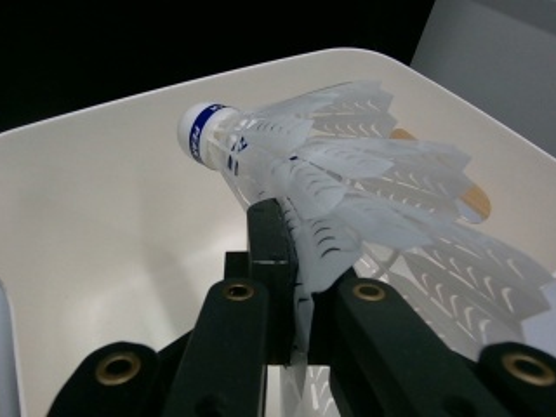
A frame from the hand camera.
Query: From this vantage point, how far off is pixel x=87, y=244? Give it in metres. A rough figure will do. Number only.
Result: 0.24
Query: camera to pixel x=532, y=68 distance pls
Give it in metres. A rough figure will do. Number only.
Result: 1.21
Query: Roughly how far is pixel x=324, y=72 from pixel x=414, y=125 in the actual scene? Give it in metres. A rough figure will do. Number only.
Result: 0.07
Query: For this image, determine the depth of pixel x=414, y=125. Give it in metres. A rough figure will do. Number only.
Result: 0.25
Query: Is it the case that pixel x=124, y=225 lies farther from the camera than pixel x=445, y=377? Yes or no?
Result: yes
Query: Need depth of pixel x=324, y=72 from the camera. Give it in metres. A rough figure will do. Number only.
Result: 0.25
Query: Estimate depth: pixel x=65, y=294. Give it in metres. A rough figure will do. Number only.
Result: 0.24
